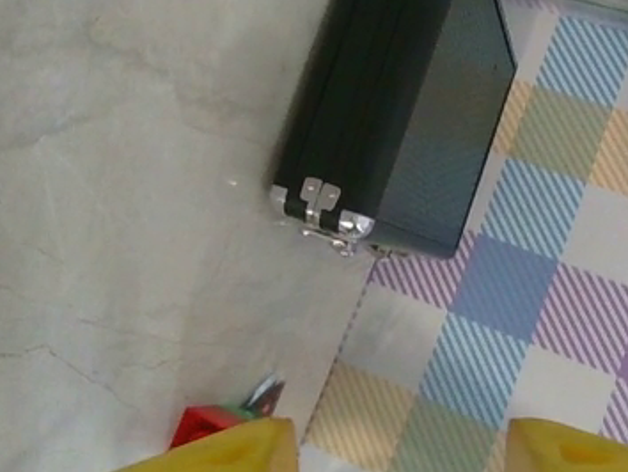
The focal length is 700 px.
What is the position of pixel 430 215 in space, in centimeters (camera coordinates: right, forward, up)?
(8.7, 51.2, 1.5)

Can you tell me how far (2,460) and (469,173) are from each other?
1.349 ft

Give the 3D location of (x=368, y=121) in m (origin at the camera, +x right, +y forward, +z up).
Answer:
(0.030, 0.381, 0.063)

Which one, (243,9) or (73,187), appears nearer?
(73,187)

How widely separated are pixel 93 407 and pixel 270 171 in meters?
0.16

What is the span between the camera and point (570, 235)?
2.252 feet

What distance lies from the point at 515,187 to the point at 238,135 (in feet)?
1.40

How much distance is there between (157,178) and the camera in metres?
0.32

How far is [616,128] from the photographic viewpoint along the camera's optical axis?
69.3cm

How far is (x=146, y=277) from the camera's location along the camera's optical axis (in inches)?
13.42

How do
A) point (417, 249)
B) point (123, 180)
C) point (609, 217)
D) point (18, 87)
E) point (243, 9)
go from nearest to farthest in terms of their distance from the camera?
point (18, 87), point (123, 180), point (243, 9), point (417, 249), point (609, 217)

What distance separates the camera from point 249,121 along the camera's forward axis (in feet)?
1.22

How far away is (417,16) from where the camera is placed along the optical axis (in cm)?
37.7

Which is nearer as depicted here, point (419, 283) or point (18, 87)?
point (18, 87)

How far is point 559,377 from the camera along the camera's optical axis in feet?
2.17

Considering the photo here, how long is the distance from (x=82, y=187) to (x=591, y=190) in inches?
21.85

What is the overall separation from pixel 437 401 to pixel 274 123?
40.0 centimetres

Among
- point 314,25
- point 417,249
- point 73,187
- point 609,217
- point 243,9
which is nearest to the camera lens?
point 73,187

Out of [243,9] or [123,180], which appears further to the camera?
[243,9]

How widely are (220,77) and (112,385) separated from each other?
15.6 cm

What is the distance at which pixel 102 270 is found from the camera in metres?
0.31

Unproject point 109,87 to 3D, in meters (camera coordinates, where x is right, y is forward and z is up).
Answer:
(-0.077, 0.272, 0.057)

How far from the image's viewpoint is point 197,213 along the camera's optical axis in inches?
14.20
